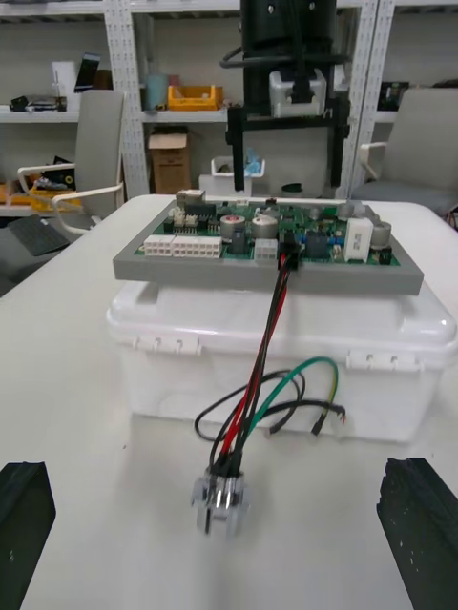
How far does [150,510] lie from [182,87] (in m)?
2.71

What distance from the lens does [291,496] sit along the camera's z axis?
0.26 metres

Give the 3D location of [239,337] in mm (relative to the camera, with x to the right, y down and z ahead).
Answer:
(10, 24, 263)

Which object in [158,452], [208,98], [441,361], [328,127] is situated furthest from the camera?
[208,98]

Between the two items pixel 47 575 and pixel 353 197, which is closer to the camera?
pixel 47 575

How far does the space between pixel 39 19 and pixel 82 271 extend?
8.236 ft

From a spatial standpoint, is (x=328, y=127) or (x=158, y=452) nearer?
(x=158, y=452)

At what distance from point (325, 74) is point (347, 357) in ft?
0.83

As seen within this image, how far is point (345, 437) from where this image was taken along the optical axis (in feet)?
0.98

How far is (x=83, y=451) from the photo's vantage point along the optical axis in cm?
29.0

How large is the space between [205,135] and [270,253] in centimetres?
258.0

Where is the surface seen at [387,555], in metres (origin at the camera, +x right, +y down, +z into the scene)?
(0.097, 0.151, 0.221)

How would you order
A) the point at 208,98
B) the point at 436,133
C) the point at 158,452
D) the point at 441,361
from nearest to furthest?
the point at 441,361 < the point at 158,452 < the point at 436,133 < the point at 208,98

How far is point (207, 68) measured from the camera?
2469mm

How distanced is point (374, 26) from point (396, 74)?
46.1cm

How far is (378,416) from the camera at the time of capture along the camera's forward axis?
28.9 centimetres

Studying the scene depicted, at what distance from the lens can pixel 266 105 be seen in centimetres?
34.6

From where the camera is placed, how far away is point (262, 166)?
8.051 feet

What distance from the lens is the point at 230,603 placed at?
0.20m

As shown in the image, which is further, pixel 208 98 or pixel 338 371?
pixel 208 98

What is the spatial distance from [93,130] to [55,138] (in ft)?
5.27

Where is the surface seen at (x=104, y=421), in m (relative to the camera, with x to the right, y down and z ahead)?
(-0.103, 0.101, 0.318)

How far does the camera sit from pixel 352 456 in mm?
284
